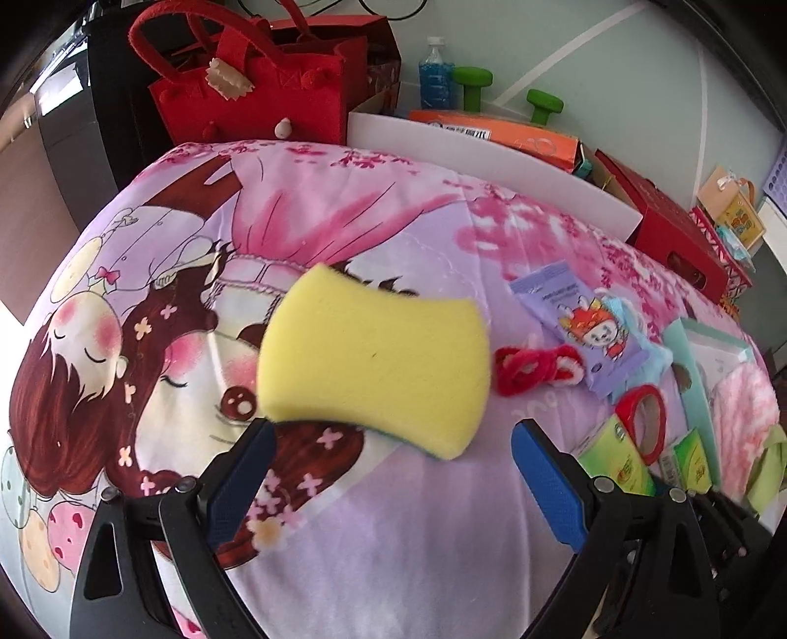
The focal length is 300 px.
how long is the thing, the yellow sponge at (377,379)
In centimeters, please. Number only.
9.9

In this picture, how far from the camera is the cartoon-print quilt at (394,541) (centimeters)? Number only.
10.9

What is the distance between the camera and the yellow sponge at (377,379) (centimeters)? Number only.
11.9

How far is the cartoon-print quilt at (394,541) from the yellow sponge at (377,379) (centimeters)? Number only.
7.2

